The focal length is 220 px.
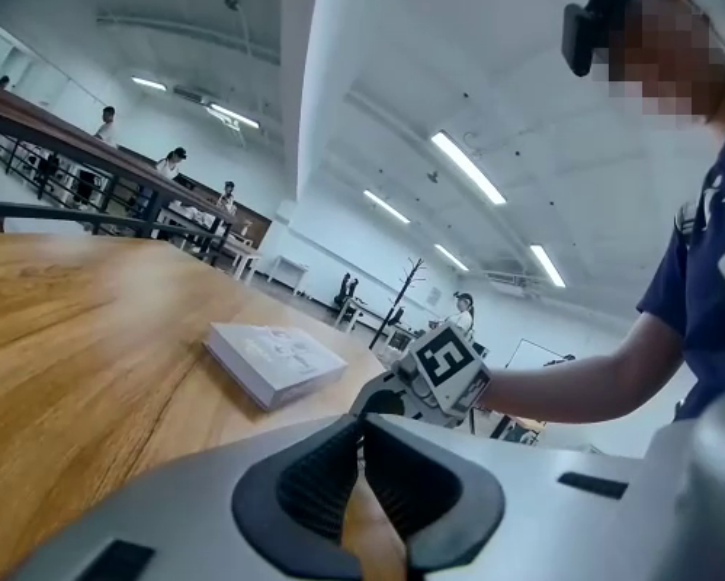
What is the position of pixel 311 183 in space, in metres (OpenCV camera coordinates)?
(-1.300, -2.790, 5.385)

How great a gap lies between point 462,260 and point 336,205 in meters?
3.847

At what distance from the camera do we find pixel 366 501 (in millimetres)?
189

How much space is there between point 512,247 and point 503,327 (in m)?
2.042

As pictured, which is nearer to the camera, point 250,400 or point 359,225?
point 250,400

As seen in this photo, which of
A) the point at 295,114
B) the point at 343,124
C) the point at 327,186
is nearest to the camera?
the point at 295,114

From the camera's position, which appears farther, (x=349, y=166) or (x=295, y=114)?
(x=349, y=166)

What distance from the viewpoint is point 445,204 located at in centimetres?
460.5

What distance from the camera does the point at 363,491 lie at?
0.671 ft

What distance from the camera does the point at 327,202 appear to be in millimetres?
5554

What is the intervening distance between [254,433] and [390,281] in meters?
6.099

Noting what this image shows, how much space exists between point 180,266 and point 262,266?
5.296 metres

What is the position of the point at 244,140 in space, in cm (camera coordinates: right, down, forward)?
(-293.9, -388.6, 465.4)

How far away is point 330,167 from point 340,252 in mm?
2241

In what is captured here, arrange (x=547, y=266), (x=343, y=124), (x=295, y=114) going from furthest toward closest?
(x=343, y=124), (x=547, y=266), (x=295, y=114)

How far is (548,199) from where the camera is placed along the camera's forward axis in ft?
9.269

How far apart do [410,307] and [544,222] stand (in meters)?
4.057

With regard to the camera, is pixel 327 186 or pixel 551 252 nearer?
pixel 551 252

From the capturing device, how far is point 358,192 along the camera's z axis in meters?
5.679

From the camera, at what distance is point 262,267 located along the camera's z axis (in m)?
5.452

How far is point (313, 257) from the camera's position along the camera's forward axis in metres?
5.721

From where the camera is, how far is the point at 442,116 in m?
2.624

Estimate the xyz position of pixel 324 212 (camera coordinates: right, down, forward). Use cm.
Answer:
(-97.6, -204.2, 557.9)
